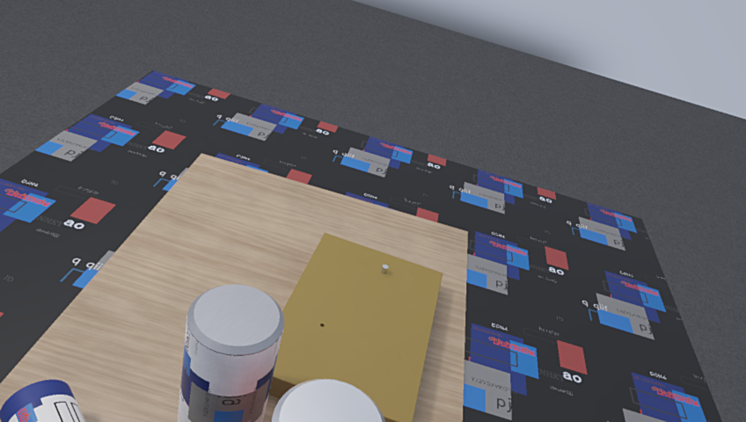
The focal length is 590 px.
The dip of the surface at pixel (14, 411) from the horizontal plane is 44°.
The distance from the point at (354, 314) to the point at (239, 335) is 0.196 metres.
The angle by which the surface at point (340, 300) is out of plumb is 90°.
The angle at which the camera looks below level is 33°.
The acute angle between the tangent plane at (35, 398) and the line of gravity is 84°.
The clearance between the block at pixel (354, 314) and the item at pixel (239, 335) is 0.006 metres.
